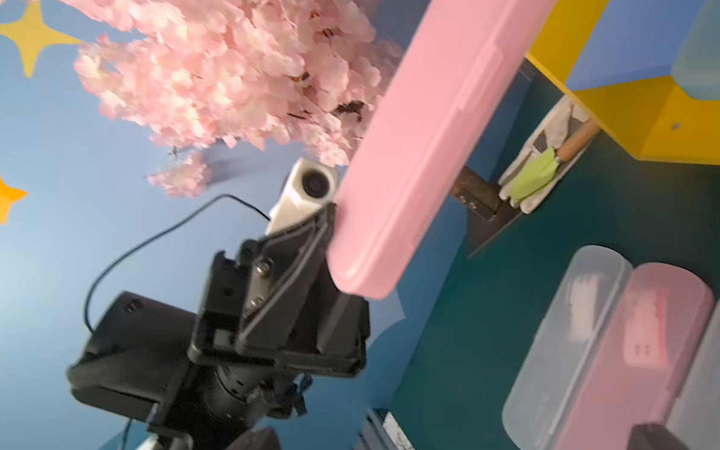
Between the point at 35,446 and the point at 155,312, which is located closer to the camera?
the point at 155,312

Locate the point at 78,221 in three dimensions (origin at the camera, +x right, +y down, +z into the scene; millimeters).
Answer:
(-383, -4, 667)

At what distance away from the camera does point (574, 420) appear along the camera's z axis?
34.5 centimetres

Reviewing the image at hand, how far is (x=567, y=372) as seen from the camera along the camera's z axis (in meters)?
0.38

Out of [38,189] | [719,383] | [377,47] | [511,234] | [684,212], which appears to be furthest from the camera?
[38,189]

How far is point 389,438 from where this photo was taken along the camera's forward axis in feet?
2.14

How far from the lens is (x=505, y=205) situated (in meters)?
0.64

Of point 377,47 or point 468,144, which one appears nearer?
point 468,144

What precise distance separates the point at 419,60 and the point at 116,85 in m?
0.50

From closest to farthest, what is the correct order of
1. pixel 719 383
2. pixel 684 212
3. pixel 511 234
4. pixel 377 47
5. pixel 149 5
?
pixel 719 383
pixel 684 212
pixel 149 5
pixel 377 47
pixel 511 234

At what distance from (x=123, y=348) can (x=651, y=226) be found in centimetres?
46.9

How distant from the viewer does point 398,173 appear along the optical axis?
0.17m

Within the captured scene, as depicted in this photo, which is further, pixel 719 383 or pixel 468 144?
pixel 719 383

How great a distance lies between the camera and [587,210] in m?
0.47

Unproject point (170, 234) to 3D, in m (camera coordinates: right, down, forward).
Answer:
(-0.276, 0.013, 0.689)

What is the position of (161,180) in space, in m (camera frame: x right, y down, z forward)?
(-0.283, -0.062, 0.677)

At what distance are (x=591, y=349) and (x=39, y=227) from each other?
28.60 inches

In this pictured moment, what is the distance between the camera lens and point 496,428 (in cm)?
45.1

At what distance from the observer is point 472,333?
0.58 meters

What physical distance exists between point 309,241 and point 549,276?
37.6 cm

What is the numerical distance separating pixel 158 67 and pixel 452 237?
49.9 cm

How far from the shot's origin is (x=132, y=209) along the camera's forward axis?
679 millimetres

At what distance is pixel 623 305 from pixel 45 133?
762 mm
